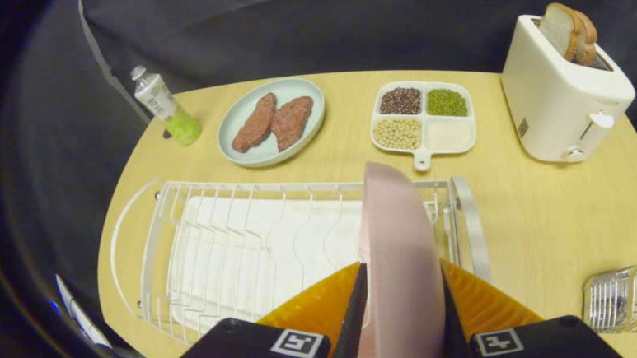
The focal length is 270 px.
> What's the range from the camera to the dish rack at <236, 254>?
36.1 centimeters.
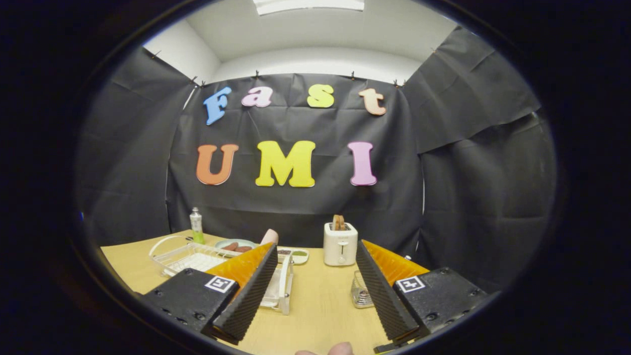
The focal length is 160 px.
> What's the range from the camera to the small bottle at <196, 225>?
56.3 centimeters.
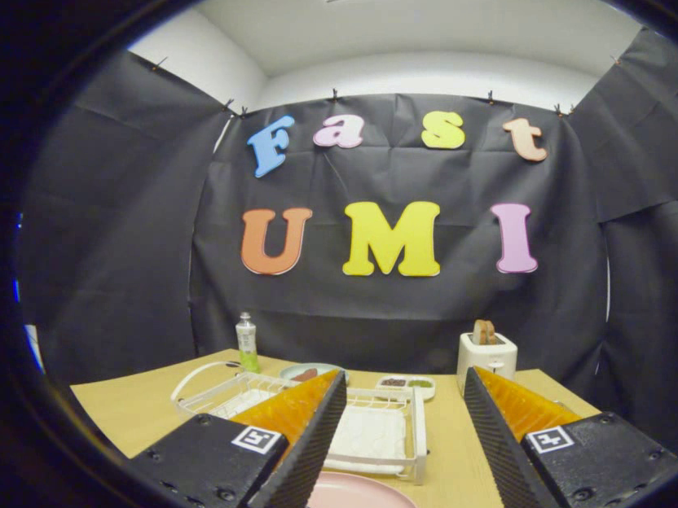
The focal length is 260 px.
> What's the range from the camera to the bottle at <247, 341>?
68.1 centimeters.
